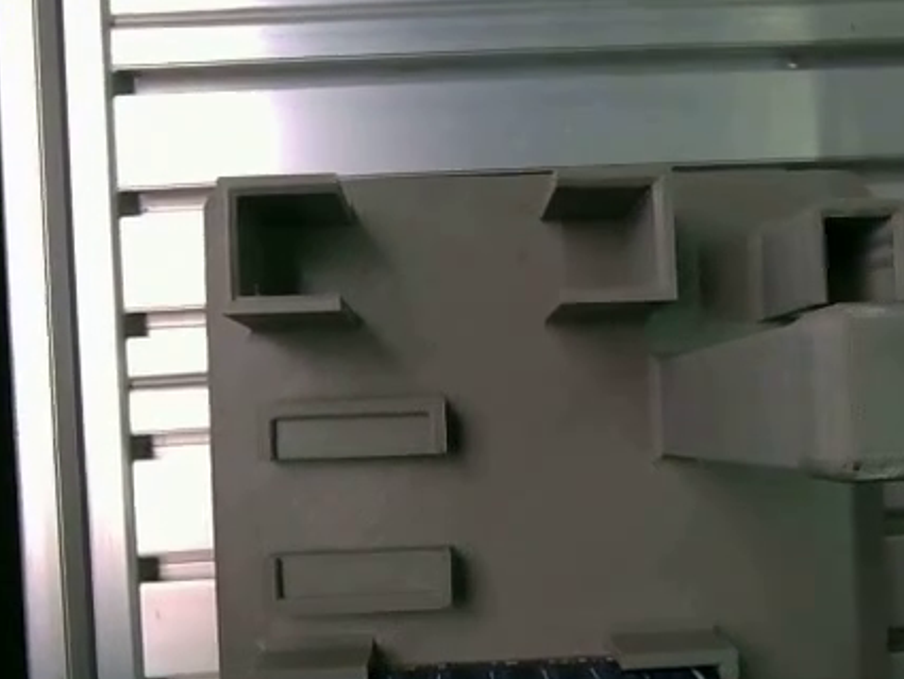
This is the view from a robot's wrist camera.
Is the grey plastic block at (392, 426) narrower than a width of 1.7 inches? Return a boolean.
Answer:
true
Which side of the image would the grey plastic block at (392, 426) move toward on its way to the grey holder block at (854, 392), the left or the right?
Answer:
right
Compared with the grey holder block at (854, 392), is the grey plastic block at (392, 426) farther from the camera or closer to it?
Answer:
farther
